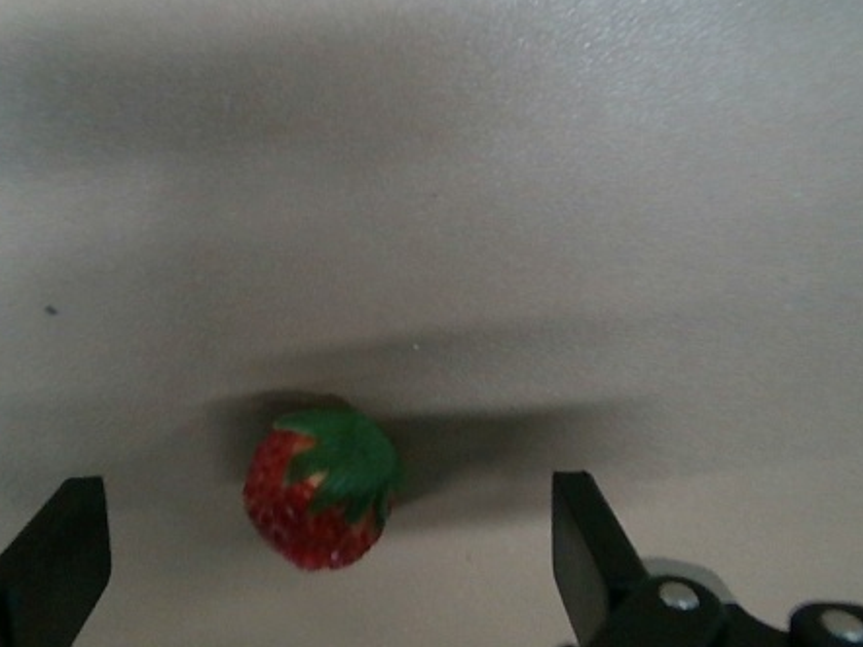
[request] Are my fingertips within 2.1 cm of the strawberry? Reply YES or NO.
[reply] YES
